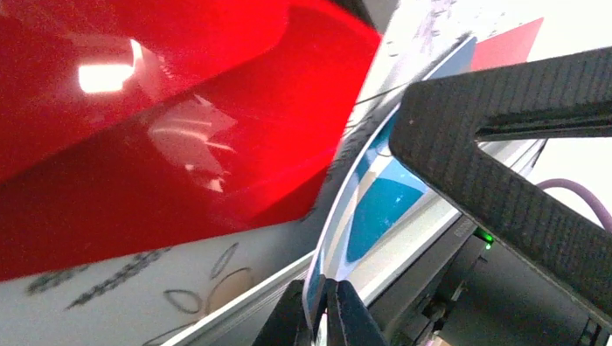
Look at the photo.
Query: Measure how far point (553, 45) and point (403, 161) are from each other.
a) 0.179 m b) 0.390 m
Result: a
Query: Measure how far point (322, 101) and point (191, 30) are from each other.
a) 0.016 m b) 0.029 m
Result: b
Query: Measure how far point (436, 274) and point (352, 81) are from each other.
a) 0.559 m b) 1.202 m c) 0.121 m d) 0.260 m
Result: c
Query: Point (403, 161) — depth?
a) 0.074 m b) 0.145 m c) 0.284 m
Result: a
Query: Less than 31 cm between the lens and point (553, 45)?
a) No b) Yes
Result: b
